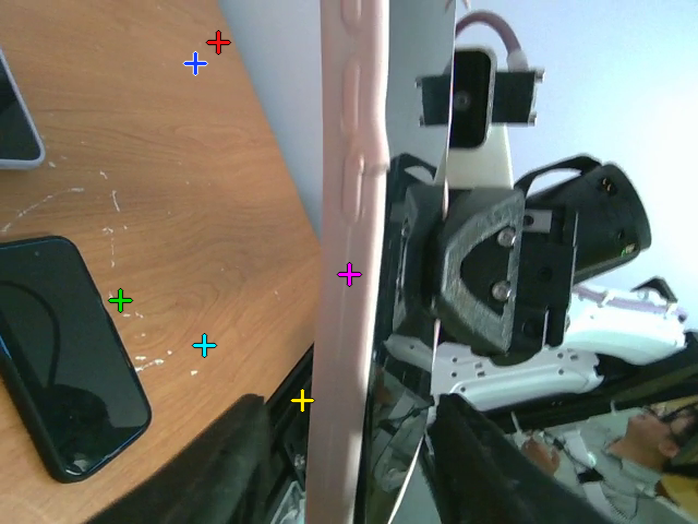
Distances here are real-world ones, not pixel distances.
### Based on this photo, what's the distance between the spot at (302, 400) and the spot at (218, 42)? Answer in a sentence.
They're about 56.3 centimeters apart.

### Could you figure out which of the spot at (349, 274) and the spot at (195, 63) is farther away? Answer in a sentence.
I'd go with the spot at (195, 63).

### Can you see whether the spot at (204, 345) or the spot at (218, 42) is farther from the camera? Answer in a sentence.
The spot at (218, 42) is further.

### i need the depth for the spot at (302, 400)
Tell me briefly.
Roughly 53.0 centimeters from the viewpoint.

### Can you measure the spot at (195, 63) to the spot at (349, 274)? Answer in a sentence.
It's about 61.2 centimeters.

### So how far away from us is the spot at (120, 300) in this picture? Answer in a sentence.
The spot at (120, 300) sits about 33.6 centimeters away.

